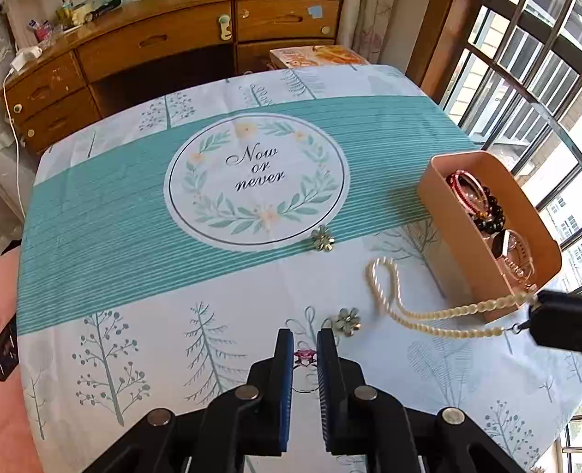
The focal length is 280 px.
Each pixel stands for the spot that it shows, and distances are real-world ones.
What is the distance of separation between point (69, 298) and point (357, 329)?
0.930ft

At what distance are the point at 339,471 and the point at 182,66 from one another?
1039mm

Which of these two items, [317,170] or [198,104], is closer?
[317,170]

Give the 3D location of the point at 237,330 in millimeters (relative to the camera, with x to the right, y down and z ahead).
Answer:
(-44, 75, 218)

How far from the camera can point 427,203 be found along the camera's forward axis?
11.27 inches

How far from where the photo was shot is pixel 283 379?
0.08 metres

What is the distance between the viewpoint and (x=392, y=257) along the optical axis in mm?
256

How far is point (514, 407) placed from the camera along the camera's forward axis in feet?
0.59

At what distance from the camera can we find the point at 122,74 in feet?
2.30

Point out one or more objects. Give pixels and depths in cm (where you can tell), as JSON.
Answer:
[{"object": "dark phone", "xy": [5, 349]}, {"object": "pink stone", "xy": [303, 356], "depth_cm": 20.9}, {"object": "wooden desk", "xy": [162, 47], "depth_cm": 66.4}, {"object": "peach jewelry box", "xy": [453, 226], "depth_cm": 25.3}]

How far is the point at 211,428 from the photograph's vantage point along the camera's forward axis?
0.06m

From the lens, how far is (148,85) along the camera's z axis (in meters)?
0.79

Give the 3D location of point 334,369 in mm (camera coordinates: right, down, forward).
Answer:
(14, 44, 86)

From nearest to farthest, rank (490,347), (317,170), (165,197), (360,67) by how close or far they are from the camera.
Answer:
(490,347) < (165,197) < (317,170) < (360,67)

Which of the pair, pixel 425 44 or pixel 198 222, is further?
pixel 425 44

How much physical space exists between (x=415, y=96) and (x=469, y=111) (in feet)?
1.40

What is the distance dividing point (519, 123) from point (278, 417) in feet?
6.01

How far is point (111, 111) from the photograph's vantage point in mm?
807
